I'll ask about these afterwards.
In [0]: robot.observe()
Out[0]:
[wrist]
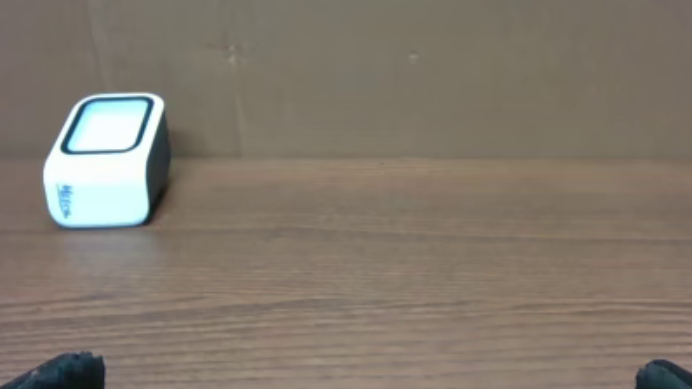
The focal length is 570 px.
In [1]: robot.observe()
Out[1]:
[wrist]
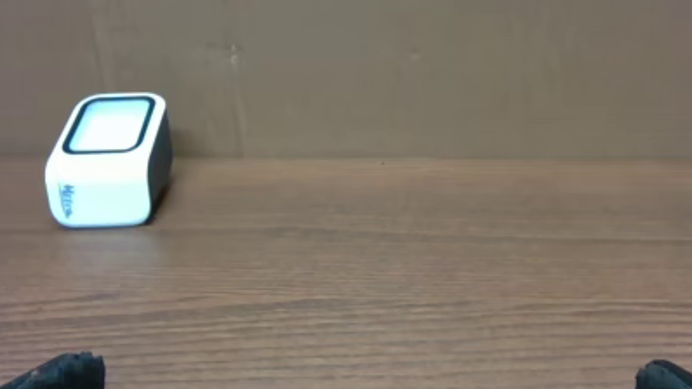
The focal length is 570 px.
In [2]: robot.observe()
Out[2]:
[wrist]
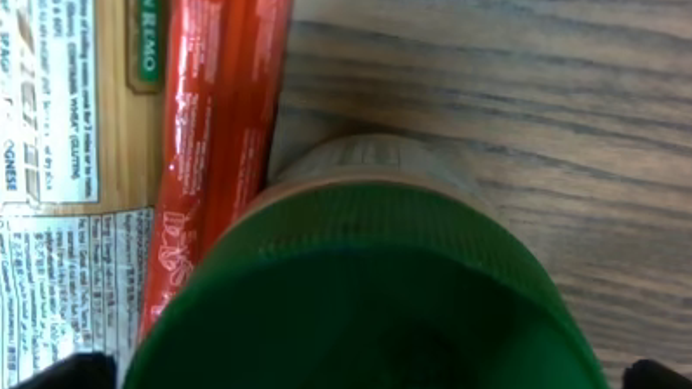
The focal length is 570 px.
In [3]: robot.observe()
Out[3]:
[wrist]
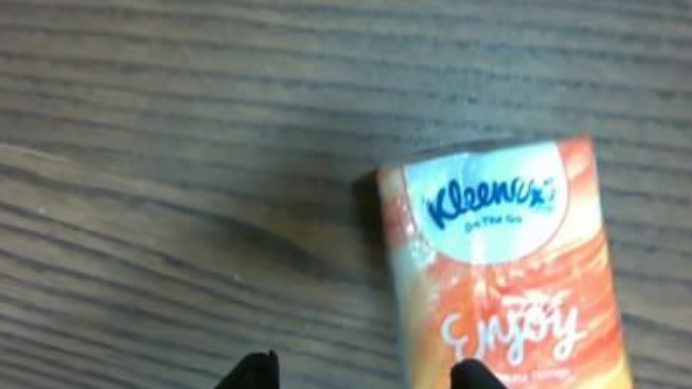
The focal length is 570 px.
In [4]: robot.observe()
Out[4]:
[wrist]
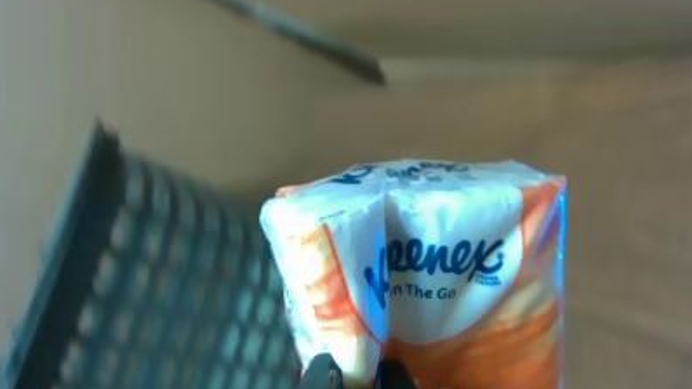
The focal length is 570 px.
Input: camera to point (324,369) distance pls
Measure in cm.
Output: 9 cm
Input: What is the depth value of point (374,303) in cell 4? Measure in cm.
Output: 9 cm
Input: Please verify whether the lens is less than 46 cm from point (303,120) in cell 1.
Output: No
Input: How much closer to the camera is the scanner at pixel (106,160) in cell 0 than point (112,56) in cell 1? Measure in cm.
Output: 12 cm
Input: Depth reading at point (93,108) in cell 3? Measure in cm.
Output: 16 cm
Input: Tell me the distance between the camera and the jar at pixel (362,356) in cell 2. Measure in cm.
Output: 7 cm
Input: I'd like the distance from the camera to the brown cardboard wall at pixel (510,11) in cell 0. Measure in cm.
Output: 55 cm
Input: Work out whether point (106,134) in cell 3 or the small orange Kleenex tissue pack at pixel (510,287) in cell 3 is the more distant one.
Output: Point (106,134) in cell 3
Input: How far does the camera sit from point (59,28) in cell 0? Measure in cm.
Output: 60 cm
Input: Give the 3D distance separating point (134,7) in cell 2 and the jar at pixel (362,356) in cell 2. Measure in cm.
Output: 9 cm
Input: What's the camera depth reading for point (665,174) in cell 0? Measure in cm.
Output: 57 cm
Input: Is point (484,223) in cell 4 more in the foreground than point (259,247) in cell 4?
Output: Yes
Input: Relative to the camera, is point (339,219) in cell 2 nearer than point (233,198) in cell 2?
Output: Yes
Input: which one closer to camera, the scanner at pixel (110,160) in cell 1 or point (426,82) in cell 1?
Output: The scanner at pixel (110,160) in cell 1
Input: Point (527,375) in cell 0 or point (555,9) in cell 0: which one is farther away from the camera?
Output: Point (555,9) in cell 0
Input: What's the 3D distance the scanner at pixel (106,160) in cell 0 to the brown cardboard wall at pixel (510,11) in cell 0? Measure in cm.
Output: 40 cm
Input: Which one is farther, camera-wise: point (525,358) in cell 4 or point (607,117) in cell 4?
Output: Point (607,117) in cell 4
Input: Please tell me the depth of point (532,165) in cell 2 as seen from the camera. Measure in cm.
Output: 14 cm
